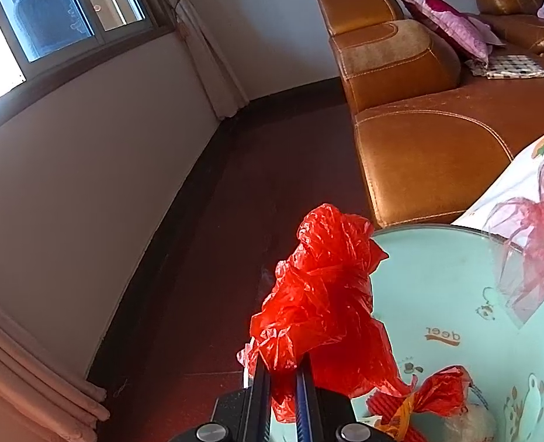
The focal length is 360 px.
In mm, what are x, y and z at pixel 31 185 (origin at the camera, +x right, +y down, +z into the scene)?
(-736, -138, 931)

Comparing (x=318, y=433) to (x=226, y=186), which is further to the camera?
(x=226, y=186)

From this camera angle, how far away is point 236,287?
48.22 inches

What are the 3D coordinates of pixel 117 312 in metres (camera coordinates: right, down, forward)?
(-0.549, 0.307, 1.158)

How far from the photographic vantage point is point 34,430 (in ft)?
2.076

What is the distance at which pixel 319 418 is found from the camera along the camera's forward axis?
7.9 cm

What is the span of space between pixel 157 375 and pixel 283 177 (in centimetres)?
110.4

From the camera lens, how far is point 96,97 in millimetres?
1299

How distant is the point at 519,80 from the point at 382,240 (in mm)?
1151

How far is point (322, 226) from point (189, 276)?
1.290 m

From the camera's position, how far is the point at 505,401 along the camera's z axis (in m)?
0.253

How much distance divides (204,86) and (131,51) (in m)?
0.772

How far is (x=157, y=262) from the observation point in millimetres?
1453

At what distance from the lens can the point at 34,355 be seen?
0.669 m

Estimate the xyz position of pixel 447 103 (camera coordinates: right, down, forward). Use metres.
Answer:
(0.499, -0.358, 0.922)

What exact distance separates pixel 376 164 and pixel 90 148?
102.0 cm

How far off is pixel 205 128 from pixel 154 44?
65.2 cm

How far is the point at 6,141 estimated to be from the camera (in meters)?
0.851

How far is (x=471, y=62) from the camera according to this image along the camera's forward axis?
1.198 metres

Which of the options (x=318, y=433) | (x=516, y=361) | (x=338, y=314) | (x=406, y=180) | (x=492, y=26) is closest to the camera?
(x=318, y=433)

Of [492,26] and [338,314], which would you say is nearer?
[338,314]

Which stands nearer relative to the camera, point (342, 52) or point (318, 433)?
point (318, 433)

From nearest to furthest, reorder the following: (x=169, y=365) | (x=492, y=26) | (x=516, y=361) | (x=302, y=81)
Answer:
1. (x=516, y=361)
2. (x=169, y=365)
3. (x=492, y=26)
4. (x=302, y=81)
